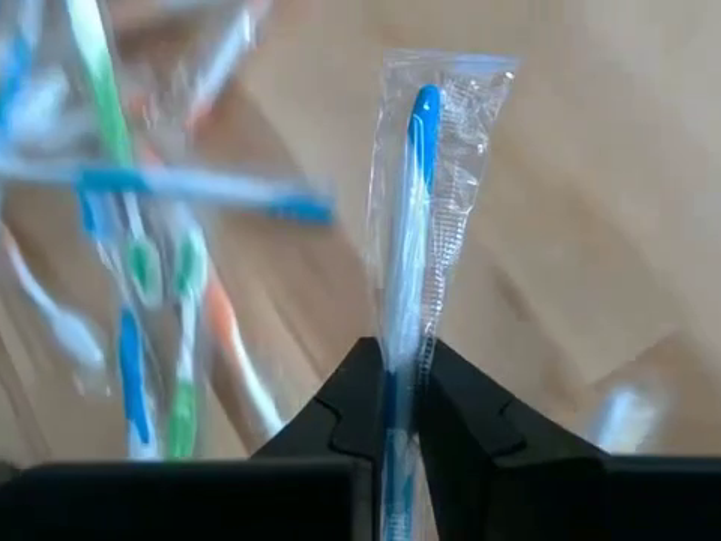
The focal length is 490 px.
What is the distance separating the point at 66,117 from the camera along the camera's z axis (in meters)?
0.232

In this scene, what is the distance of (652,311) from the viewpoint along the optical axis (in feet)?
0.587

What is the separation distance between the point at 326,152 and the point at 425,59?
0.059 m

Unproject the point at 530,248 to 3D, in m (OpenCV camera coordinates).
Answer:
(0.067, -0.009, 0.192)

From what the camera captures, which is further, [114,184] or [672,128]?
[114,184]

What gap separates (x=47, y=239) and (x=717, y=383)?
293 millimetres

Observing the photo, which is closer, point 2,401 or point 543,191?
point 543,191

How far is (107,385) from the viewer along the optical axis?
22.1 centimetres

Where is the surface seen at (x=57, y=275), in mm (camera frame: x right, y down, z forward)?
(-147, 3, 232)

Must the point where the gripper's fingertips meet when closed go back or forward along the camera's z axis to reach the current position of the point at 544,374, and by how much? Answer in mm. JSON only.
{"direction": "forward", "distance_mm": 75}

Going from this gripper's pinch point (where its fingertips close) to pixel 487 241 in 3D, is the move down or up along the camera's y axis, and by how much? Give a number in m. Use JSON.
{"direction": "up", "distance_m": 0.030}

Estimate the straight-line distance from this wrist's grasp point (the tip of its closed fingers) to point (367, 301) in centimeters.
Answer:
9.4

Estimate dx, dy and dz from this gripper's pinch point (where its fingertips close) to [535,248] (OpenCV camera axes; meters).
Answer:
(0.059, -0.027, 0.082)

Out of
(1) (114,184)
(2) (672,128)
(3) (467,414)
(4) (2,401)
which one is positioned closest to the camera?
(3) (467,414)

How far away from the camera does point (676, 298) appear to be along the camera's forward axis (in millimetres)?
178

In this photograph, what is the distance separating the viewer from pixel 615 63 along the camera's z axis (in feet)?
0.637

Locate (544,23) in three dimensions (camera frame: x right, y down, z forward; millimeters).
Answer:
(77, -104, 203)

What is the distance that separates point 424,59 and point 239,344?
0.147 metres

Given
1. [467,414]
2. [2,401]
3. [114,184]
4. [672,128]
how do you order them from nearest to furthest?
[467,414] < [672,128] < [114,184] < [2,401]

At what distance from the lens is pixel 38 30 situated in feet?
0.806

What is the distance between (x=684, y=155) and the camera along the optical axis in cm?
18.4

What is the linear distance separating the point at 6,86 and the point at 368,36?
0.601ft

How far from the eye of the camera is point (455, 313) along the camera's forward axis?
19.5cm

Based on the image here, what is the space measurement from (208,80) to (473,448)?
0.221 meters

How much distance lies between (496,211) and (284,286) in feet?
0.311

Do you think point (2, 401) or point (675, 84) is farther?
point (2, 401)

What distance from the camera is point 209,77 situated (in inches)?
9.05
